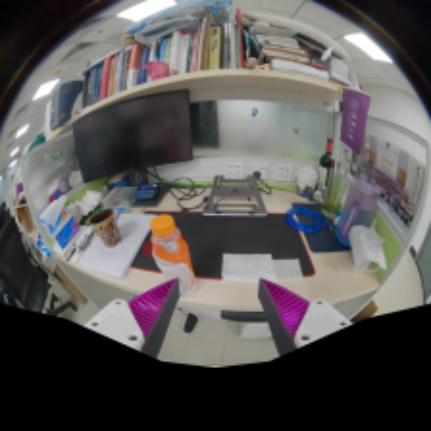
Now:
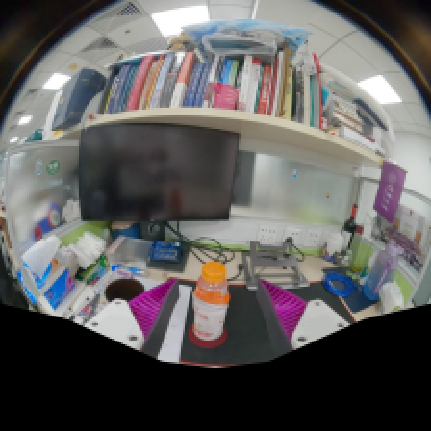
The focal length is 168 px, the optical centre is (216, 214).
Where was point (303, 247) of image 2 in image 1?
[274, 181]
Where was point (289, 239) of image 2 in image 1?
[256, 173]
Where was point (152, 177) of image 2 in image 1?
[126, 139]
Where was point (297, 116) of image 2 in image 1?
[225, 63]
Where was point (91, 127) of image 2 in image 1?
[79, 119]
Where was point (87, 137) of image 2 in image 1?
[78, 126]
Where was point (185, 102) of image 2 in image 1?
[139, 81]
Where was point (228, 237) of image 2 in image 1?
[199, 176]
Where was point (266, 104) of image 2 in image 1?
[195, 63]
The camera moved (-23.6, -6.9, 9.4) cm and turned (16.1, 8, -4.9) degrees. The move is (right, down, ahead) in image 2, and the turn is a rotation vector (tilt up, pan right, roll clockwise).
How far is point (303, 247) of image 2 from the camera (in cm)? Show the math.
In image 1: (274, 181)
Lens distortion: too large to triangulate
Depth by eye ≈ 70.7 cm
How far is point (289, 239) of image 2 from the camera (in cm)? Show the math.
In image 1: (256, 173)
Lens distortion: too large to triangulate
Depth by eye ≈ 67.6 cm
